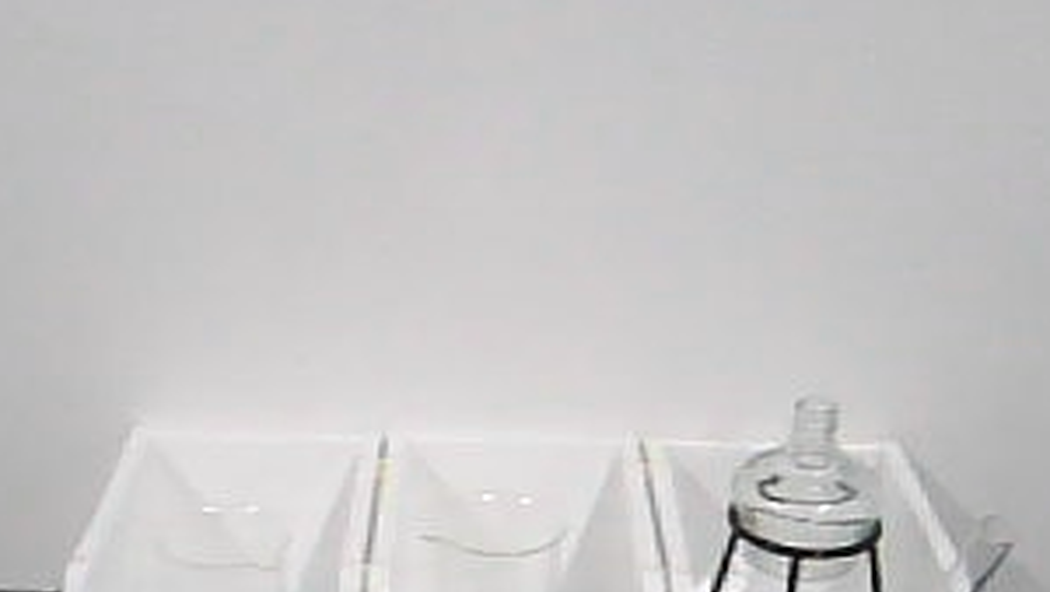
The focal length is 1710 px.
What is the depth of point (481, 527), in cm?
105.3
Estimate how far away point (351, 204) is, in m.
1.008
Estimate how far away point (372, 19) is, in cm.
96.2
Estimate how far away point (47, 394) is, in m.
1.057
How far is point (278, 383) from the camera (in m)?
1.052
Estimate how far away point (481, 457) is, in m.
1.057
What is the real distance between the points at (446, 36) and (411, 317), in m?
0.166
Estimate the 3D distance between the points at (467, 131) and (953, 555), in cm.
36.3
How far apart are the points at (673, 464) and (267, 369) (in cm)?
25.4
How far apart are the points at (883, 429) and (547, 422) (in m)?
0.204
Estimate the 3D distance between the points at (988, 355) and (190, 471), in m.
0.488
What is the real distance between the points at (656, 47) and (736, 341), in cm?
18.0
